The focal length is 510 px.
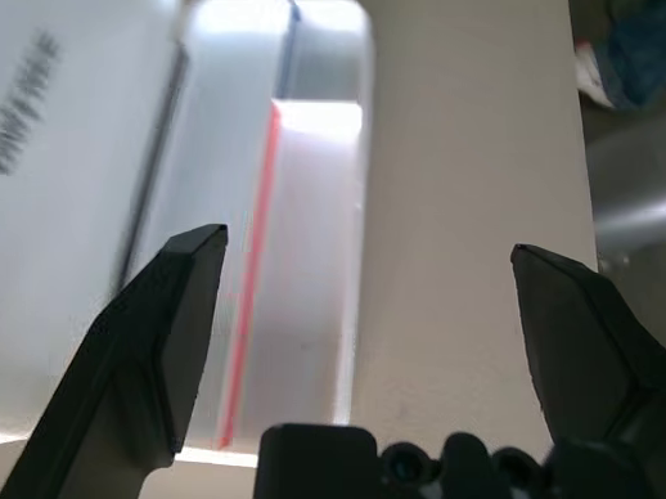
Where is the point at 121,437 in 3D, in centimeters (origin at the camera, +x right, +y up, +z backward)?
(-3.2, -2.9, -7.8)

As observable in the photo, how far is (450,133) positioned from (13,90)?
166 mm

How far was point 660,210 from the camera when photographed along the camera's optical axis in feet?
1.19

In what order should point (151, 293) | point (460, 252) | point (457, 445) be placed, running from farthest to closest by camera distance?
point (460, 252) > point (151, 293) > point (457, 445)

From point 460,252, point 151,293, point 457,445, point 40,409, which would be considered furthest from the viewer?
point 460,252

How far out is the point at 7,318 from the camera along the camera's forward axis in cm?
15.2

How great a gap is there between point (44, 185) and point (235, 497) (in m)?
0.12

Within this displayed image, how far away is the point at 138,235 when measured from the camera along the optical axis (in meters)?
0.20

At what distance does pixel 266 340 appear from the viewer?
0.610ft

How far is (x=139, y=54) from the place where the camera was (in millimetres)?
211

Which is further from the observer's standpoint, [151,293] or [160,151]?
[160,151]

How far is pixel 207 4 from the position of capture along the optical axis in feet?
0.77

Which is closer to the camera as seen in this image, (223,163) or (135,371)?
(135,371)

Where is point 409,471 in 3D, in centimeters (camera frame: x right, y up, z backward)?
(0.9, -2.7, -6.3)

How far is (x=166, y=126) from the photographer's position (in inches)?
8.65

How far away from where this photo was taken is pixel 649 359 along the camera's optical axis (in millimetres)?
79

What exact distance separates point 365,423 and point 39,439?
124 millimetres

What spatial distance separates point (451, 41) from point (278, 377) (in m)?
0.18

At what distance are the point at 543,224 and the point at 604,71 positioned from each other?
1.10 metres

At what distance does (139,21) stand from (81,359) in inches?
7.14

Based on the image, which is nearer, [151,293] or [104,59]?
[151,293]

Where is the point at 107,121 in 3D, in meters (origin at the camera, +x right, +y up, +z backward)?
(-0.087, 0.050, -0.194)

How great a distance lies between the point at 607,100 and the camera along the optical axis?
112.7 cm
